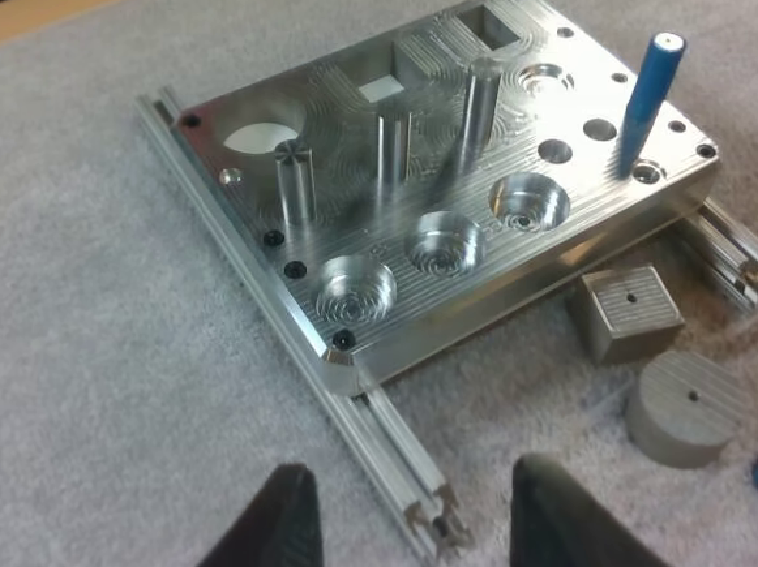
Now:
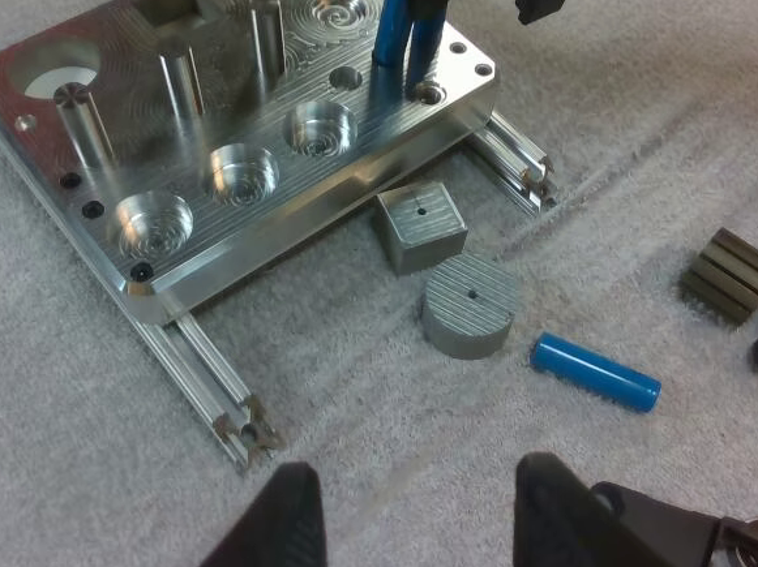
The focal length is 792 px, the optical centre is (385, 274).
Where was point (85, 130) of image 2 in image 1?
[297, 189]
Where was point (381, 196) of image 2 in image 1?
[586, 277]
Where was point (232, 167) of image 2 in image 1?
[436, 235]
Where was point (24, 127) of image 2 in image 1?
[228, 180]
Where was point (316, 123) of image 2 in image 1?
[523, 195]
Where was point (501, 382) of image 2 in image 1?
[718, 499]
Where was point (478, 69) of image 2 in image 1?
[699, 150]
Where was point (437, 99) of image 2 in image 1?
[655, 179]
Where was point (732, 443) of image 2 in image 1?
out of view
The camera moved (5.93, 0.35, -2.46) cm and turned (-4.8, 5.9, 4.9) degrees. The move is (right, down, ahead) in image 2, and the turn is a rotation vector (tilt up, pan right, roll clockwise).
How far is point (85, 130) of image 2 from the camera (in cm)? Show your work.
Match in image 1: (297, 189)
Lens distortion: small
With the camera's turn undone = (297, 189) rotated by (4.8, -5.9, -4.9) degrees = (202, 131)
Disparity in x = 202 - 85 = 117 px
Pixels from centre = 202 - 385 = -183 px
Depth = (focal length * move right - pixels from centre * move ahead) / disparity = (792 * 5.93 - (-183) * (-2.46)) / 117 = (4696.56 - 450.18) / 117 = 4246.38 / 117 = 36.3 cm
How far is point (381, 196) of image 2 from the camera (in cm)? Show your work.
Match in image 1: (586, 277)
Lens distortion: small
With the camera's turn undone = (586, 277) rotated by (4.8, -5.9, -4.9) degrees = (499, 198)
Disparity in x = 499 - 381 = 118 px
Pixels from centre = 499 - 385 = 114 px
Depth = (focal length * move right - pixels from centre * move ahead) / disparity = (792 * 5.93 - 114 * (-2.46)) / 118 = (4696.56 - (-280.44)) / 118 = 4977 / 118 = 42.2 cm
